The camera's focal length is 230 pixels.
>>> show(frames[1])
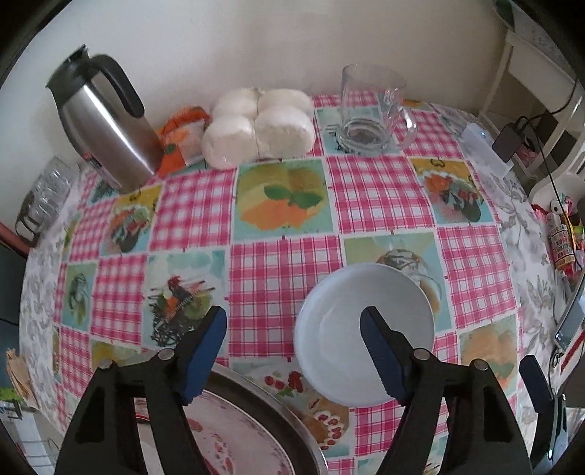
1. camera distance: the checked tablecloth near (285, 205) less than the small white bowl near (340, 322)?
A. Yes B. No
B.
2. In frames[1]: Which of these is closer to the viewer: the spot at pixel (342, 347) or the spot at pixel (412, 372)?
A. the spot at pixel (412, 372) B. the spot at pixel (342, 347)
A.
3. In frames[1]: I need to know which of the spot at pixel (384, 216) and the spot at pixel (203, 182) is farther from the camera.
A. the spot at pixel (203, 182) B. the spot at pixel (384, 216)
A.
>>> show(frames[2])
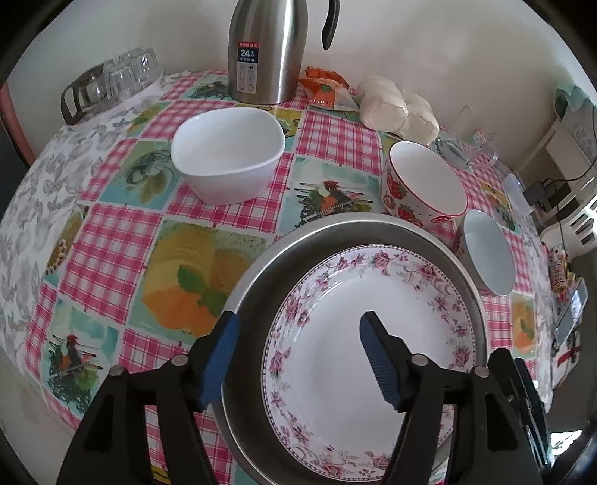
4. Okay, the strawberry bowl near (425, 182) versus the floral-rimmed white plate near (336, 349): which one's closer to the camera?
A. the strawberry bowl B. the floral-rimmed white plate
B.
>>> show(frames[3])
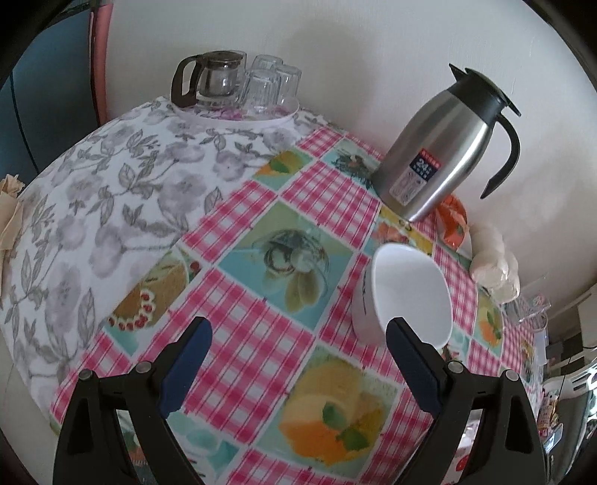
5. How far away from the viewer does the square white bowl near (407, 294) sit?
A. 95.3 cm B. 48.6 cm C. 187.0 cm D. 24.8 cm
D.
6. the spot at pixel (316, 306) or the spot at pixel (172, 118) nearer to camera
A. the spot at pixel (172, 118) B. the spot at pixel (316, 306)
B.
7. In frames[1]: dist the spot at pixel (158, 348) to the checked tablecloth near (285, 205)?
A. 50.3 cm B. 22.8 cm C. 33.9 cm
B.
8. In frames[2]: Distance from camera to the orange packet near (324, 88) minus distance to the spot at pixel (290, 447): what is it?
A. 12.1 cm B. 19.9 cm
B.
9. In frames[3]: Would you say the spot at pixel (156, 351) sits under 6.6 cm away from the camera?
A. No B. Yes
A.
